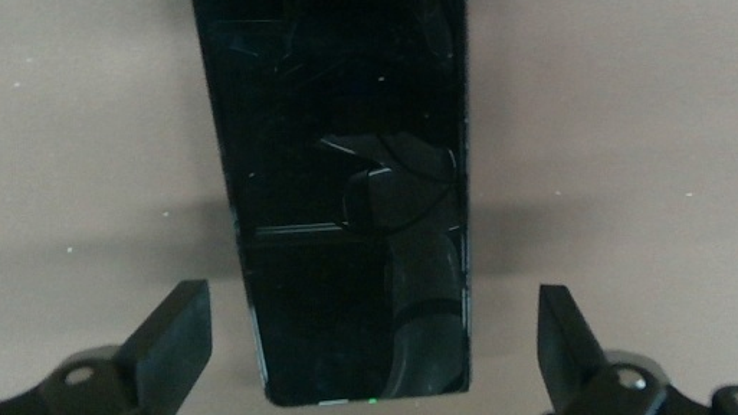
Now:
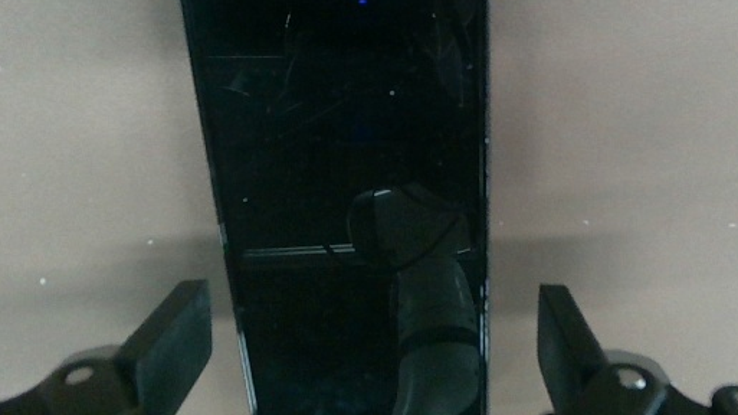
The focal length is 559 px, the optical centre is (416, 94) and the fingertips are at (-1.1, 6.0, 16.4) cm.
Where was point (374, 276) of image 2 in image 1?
[369, 249]
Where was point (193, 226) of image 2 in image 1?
[204, 198]
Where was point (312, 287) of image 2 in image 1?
[313, 252]
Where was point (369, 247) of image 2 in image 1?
[363, 223]
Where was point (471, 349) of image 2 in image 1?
[459, 319]
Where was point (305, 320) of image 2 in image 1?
[307, 281]
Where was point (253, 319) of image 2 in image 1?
[260, 281]
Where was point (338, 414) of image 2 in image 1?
[337, 364]
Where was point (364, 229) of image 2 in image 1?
[359, 207]
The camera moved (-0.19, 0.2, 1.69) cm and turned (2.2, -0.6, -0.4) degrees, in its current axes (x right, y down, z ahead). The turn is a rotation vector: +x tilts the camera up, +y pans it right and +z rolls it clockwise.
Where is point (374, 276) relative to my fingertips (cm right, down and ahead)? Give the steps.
In image 1: (369, 249)
Lens distortion: small
With the camera's turn undone = (369, 249) rotated by (-2.2, 0.6, 0.4) degrees = (373, 272)
Parallax in y = 272 - 276 = -4 px, too small to triangulate
Depth by eye ~ 15.0 cm
Right of the camera = (x - centre x) * depth / focal length = (374 - 416) * 15.0 / 559 = -1.1 cm
Down from the camera = (y - centre y) * depth / focal length = (276 - 94) * 15.0 / 559 = 4.9 cm
From the fingertips = (right, down, depth) - fingertips = (-1.1, 4.9, 15.0) - (-1.1, 6.0, 16.4) = (0.0, -1.1, -1.4) cm
Between the fingers? maybe
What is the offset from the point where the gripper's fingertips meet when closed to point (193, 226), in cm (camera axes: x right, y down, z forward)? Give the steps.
In image 1: (204, 198)
Lens distortion: small
With the camera's turn undone = (204, 198) rotated by (-2.2, 0.6, 0.4) degrees = (208, 218)
Parallax in x = 208 - 193 = 15 px
Pixels from centre = 208 - 416 = -208 px
Depth = (focal length * move right - pixels from centre * move ahead) / parallax = (559 * (-0.19) - (-208) * 1.69) / 15 = (-106.21 - (-351.52)) / 15 = 245.31 / 15 = 16.4 cm
Right of the camera = (x - centre x) * depth / focal length = (193 - 416) * 16.4 / 559 = -6.5 cm
Down from the camera = (y - centre y) * depth / focal length = (226 - 94) * 16.4 / 559 = 3.9 cm
From the fingertips = (right, down, depth) - fingertips = (-6.5, 3.9, 16.4) - (-1.1, 6.0, 16.4) = (-5.4, -2.1, 0.0) cm
Between the fingers? no
